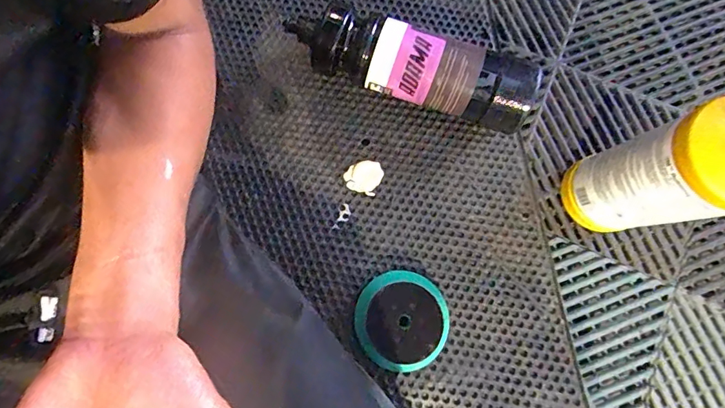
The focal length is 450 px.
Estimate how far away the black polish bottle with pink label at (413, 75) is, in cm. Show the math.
Endpoints: (284, 21), (537, 103)
Actual size ≈ 29.4 cm
Size in the image = √((537 - 284)² + (103 - 21)²) = 266 px
Distance = focal length · actual size / size in the image = 450 · 29.4 / 266 = 49.7 cm
